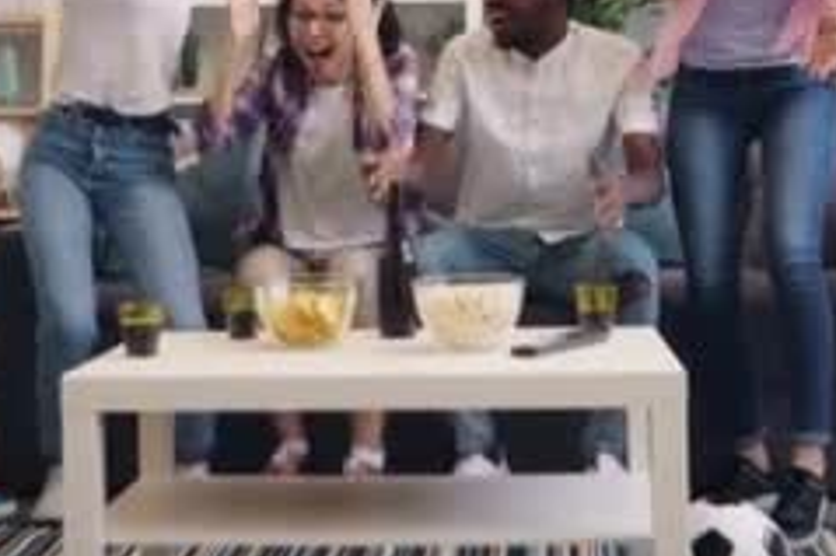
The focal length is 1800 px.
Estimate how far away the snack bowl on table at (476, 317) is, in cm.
219.1
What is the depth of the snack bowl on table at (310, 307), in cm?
225.8
